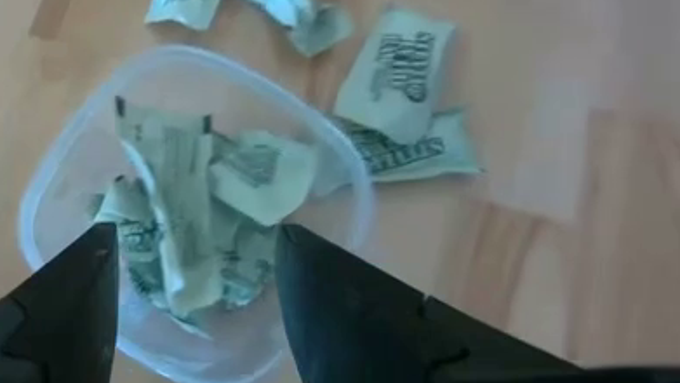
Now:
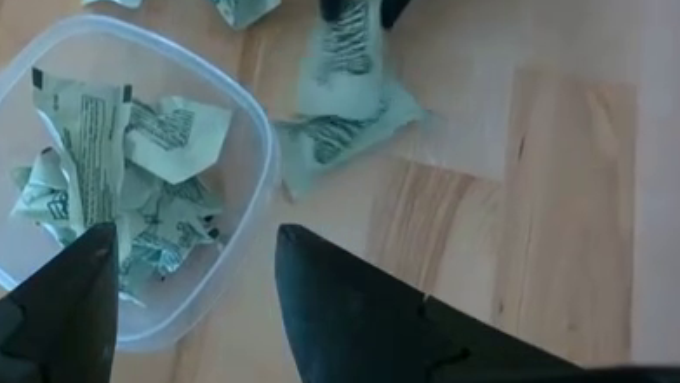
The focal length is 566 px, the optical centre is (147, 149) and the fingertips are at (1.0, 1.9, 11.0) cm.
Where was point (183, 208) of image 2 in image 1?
[261, 244]
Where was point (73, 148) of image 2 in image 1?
[159, 182]
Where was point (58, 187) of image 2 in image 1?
[134, 218]
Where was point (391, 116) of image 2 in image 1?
[456, 150]
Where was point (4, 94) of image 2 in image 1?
[86, 122]
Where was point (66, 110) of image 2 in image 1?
[149, 141]
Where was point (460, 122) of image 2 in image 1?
[529, 163]
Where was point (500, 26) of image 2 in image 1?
[568, 66]
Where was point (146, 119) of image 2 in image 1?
[229, 152]
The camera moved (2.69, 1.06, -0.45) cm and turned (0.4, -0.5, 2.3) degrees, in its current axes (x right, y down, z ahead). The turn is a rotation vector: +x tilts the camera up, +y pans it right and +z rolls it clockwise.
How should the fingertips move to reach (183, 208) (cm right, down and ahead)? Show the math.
In image 1: (261, 244)
Lens distortion: small
Without the rotation = (261, 244) rotated by (-0.4, 0.5, -2.3) degrees = (270, 243)
Shift in x = 270 − 183 = 87 px
Pixels from centre = 270 − 147 = 123 px
Depth = (focal length × move right − pixels from centre × move ahead) / shift = (566 × 2.69 − 123 × (-0.45)) / 87 = (1522.54 − (-55.35)) / 87 = 1577.89 / 87 = 18.1 cm
Right of the camera = (x − centre x) × depth / focal length = (183 − 147) × 18.1 / 566 = 1.2 cm
Down from the camera = (y − centre y) × depth / focal length = (208 − 149) × 18.1 / 566 = 1.9 cm
From the fingertips = (right, down, depth) − fingertips = (1.2, 1.9, 18.1) − (1.0, 1.9, 11.0) = (0.2, 0.0, 7.1) cm
Would closing now pinch that exact spot? no
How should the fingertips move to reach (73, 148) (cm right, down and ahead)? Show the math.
In image 1: (159, 182)
Lens distortion: small
Without the rotation = (159, 182) rotated by (-0.4, 0.5, -2.3) degrees = (165, 185)
Shift in x = 165 − 73 = 92 px
Pixels from centre = 165 − 147 = 18 px
Depth = (focal length × move right − pixels from centre × move ahead) / shift = (566 × 2.69 − 18 × (-0.45)) / 92 = (1522.54 − (-8.1)) / 92 = 1530.64 / 92 = 16.6 cm
Right of the camera = (x − centre x) × depth / focal length = (73 − 147) × 16.6 / 566 = -2.2 cm
Down from the camera = (y − centre y) × depth / focal length = (148 − 149) × 16.6 / 566 = 0.0 cm
From the fingertips = (right, down, depth) − fingertips = (-2.2, 0.0, 16.6) − (1.0, 1.9, 11.0) = (-3.2, -1.9, 5.6) cm
Would closing now pinch that exact spot? no
